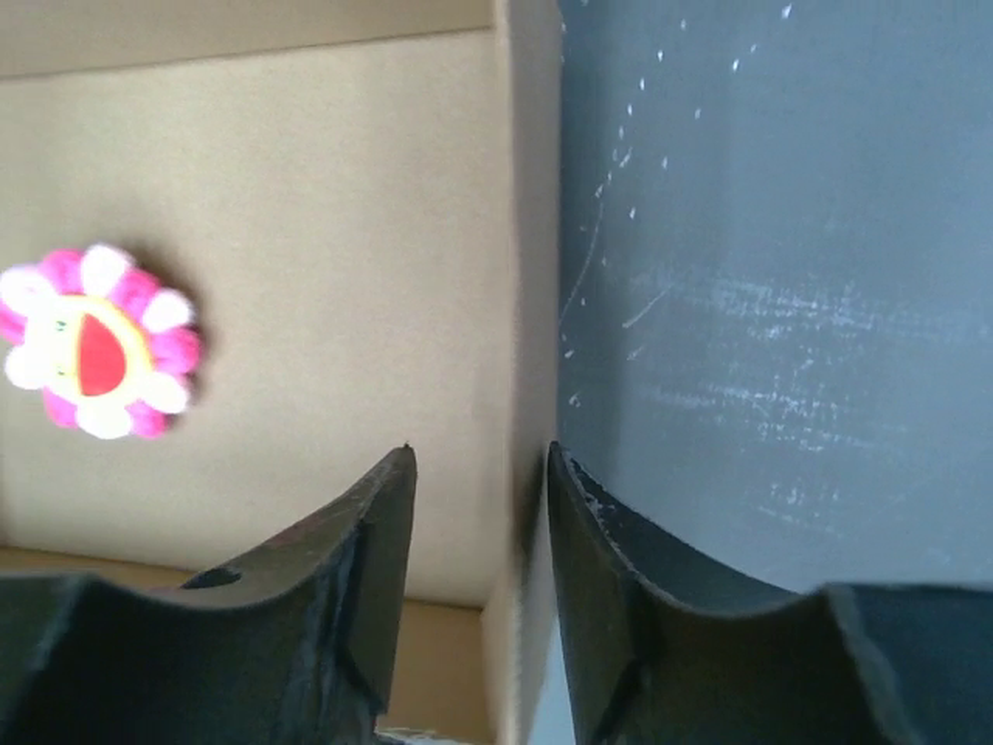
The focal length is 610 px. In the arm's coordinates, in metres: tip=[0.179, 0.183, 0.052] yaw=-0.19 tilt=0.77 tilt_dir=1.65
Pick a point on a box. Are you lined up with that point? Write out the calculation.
Box: at (329, 169)
Going straight down, the gripper lands at: (516, 426)
Gap right in the image ≈ -0.059 m
Gap up in the image ≈ 0.078 m
Image right, in the arm's axes = (cos(yaw), sin(yaw)) = (cos(-0.19), sin(-0.19)) = (0.982, -0.189)
Image up, in the arm's axes = (-sin(yaw), cos(yaw)) = (0.189, 0.982)
Move = gap right × image right + gap up × image up = -0.059 × (0.982, -0.189) + 0.078 × (0.189, 0.982) = (-0.043, 0.088) m
Goal = tip + move = (0.179, 0.183) + (-0.043, 0.088) = (0.136, 0.271) m
Distance to move = √((-0.043)² + 0.088²) = 0.098 m
Lined up (within 0.02 m)? 0.098 ≥ 0.02, so no
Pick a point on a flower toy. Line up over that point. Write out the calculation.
Flower toy: at (101, 337)
Going straight down, the gripper lands at: (516, 426)
Gap right in the image ≈ -0.130 m
Gap up in the image ≈ 0.027 m
Image right, in the arm's axes = (cos(yaw), sin(yaw)) = (cos(-0.19), sin(-0.19)) = (0.982, -0.189)
Image up, in the arm's axes = (-sin(yaw), cos(yaw)) = (0.189, 0.982)
Move = gap right × image right + gap up × image up = -0.130 × (0.982, -0.189) + 0.027 × (0.189, 0.982) = (-0.123, 0.051) m
Goal = tip + move = (0.179, 0.183) + (-0.123, 0.051) = (0.056, 0.234) m
Distance to move = √((-0.123)² + 0.051²) = 0.133 m
Lined up already (within 0.02 m)? 0.133 ≥ 0.02, so no
